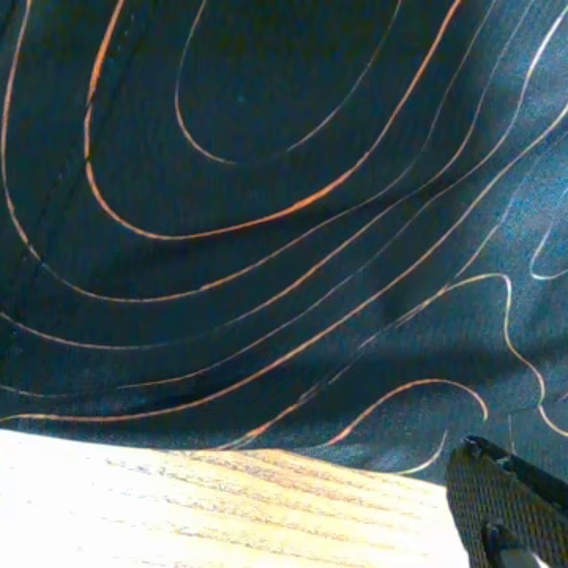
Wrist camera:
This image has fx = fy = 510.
Q1. Is the gripper more to the left than the fabric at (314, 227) is? (yes/no)
A1. yes

Q2. The fabric is how far from the camera in inches?
A2. 4.2

